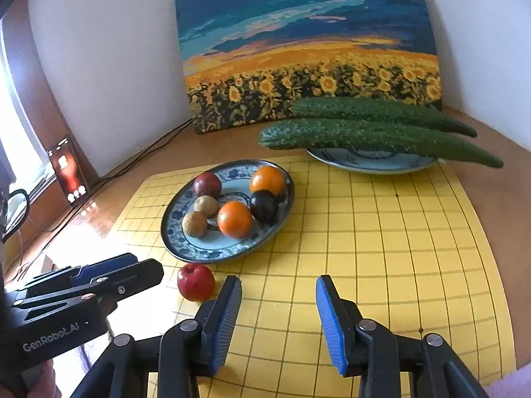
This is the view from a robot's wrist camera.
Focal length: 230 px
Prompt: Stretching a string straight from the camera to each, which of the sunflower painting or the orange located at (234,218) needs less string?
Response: The orange.

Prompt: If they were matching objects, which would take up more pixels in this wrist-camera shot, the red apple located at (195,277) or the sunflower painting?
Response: The red apple.

